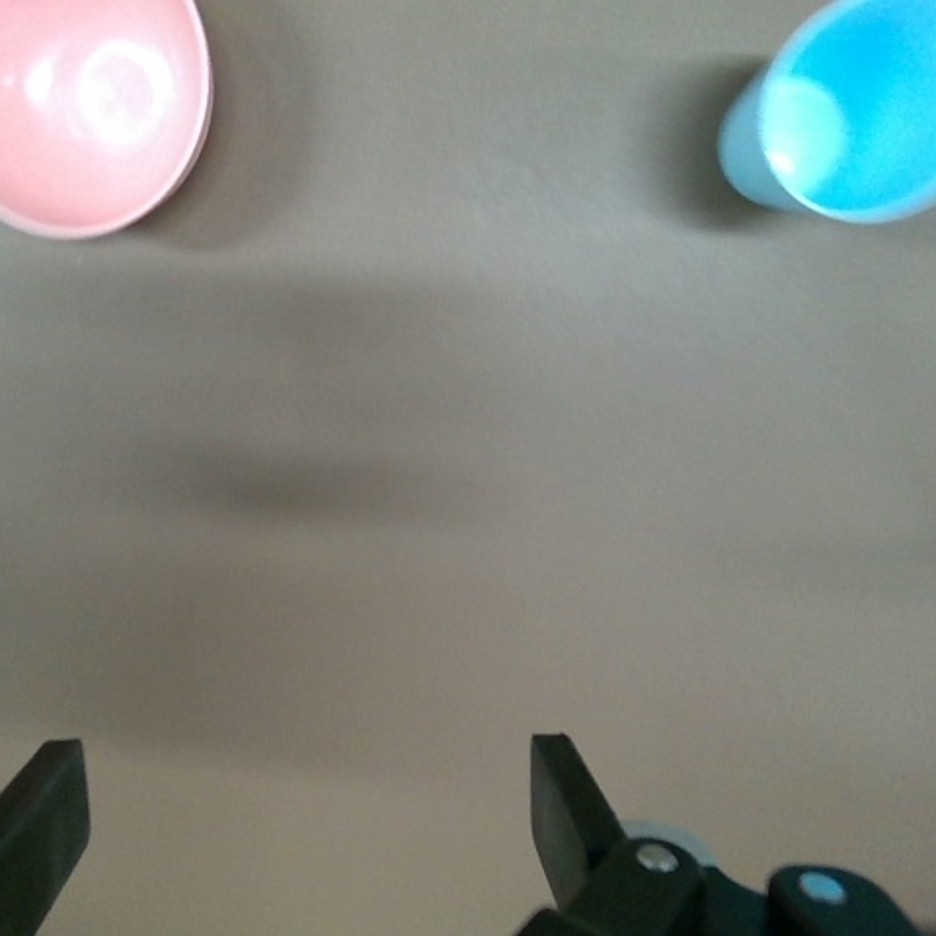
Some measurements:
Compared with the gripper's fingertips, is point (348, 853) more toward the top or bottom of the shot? Point (348, 853) is nearer the bottom of the shot than the gripper's fingertips.
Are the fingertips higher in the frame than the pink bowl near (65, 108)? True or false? False.
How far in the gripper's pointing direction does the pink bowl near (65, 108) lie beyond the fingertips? 23.6 centimetres or so.
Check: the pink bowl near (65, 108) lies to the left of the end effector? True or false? true
